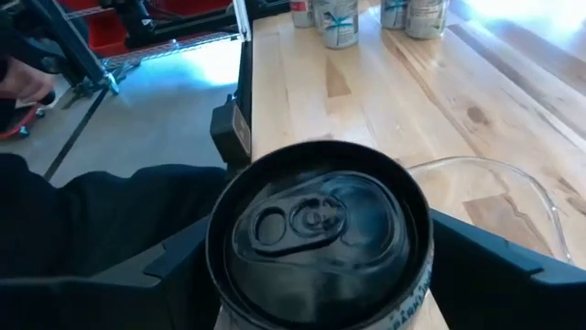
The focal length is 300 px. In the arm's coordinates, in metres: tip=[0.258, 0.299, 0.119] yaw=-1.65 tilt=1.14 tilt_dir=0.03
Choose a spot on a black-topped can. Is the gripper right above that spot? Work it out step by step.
Black-topped can: at (320, 244)
Where the gripper would land: (328, 217)
Gap right in the picture ≈ 0.000 m
Gap up in the picture ≈ -0.024 m
Picture right, in the arm's axes = (cos(yaw), sin(yaw)) = (cos(-1.65), sin(-1.65)) = (-0.079, -0.997)
Picture up, in the arm's axes = (-sin(yaw), cos(yaw)) = (0.997, -0.079)
Move = gap right × picture right + gap up × picture up = 0.000 × (-0.079, -0.997) + (-0.024) × (0.997, -0.079) = (-0.024, 0.002) m
Goal = tip + move = (0.258, 0.299) + (-0.024, 0.002) = (0.234, 0.301) m
Length of the move = √((-0.024)² + 0.002²) = 0.024 m
Lined up (within 0.02 m)? 0.024 ≥ 0.02, so no
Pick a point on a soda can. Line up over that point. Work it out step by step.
Soda can: at (334, 27)
Where the gripper would land: (328, 217)
Gap right in the picture ≈ 0.022 m
Gap up in the picture ≈ 0.402 m
Picture right, in the arm's axes = (cos(yaw), sin(yaw)) = (cos(-1.65), sin(-1.65)) = (-0.079, -0.997)
Picture up, in the arm's axes = (-sin(yaw), cos(yaw)) = (0.997, -0.079)
Move = gap right × picture right + gap up × picture up = 0.022 × (-0.079, -0.997) + 0.402 × (0.997, -0.079) = (0.399, -0.054) m
Goal = tip + move = (0.258, 0.299) + (0.399, -0.054) = (0.657, 0.245) m
Length of the move = √(0.399² + (-0.054)²) = 0.403 m
Lined up already (within 0.02 m)? 0.403 ≥ 0.02, so no
